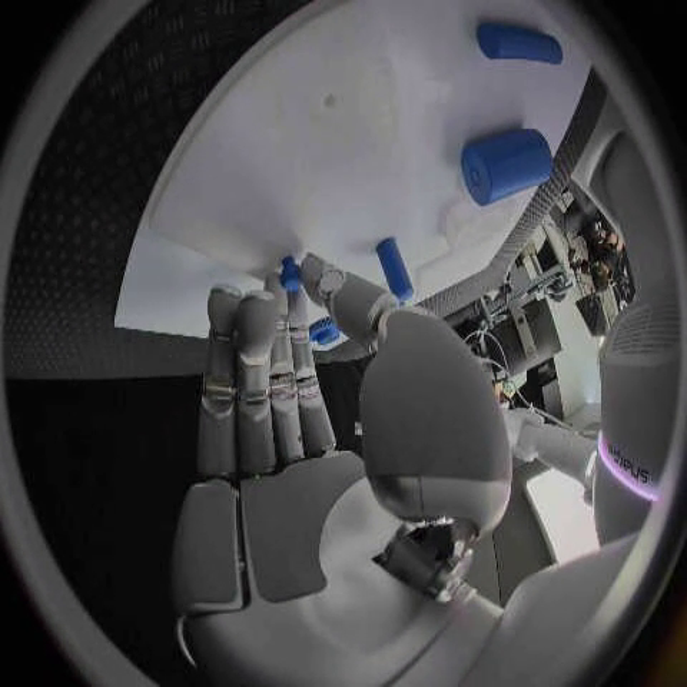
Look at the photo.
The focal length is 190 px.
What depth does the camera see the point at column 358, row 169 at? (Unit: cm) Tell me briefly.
The camera is separated from the point at column 358, row 169 by 8.6 centimetres.
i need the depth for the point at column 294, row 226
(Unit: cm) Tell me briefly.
The depth of the point at column 294, row 226 is 10.6 centimetres.
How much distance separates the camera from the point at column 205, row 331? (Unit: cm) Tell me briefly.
From the lens, the point at column 205, row 331 is about 16.9 centimetres away.
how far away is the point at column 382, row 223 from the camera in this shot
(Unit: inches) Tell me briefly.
The estimated depth of the point at column 382, row 223 from the camera is 5.2 inches.
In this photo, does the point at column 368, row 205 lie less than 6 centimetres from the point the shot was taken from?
No.
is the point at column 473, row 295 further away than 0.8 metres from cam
No.
